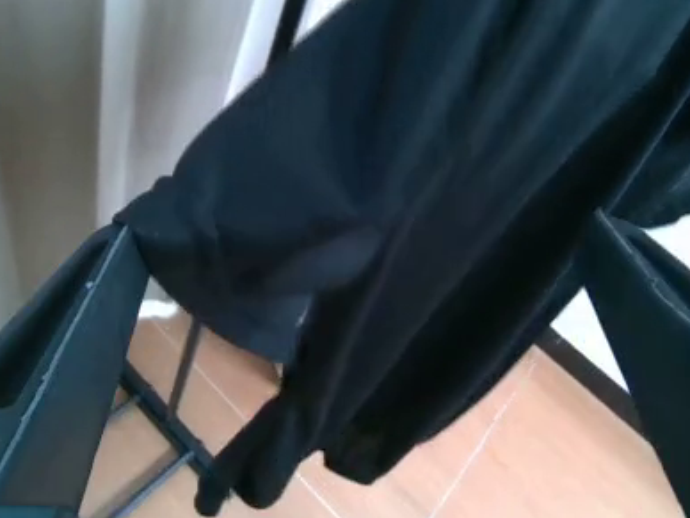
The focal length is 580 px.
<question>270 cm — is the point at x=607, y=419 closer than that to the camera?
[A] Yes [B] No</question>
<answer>[A] Yes</answer>
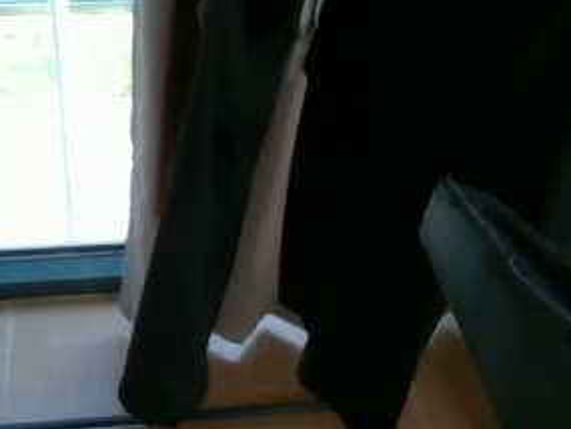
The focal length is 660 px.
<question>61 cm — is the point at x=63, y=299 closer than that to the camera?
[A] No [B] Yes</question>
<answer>[A] No</answer>
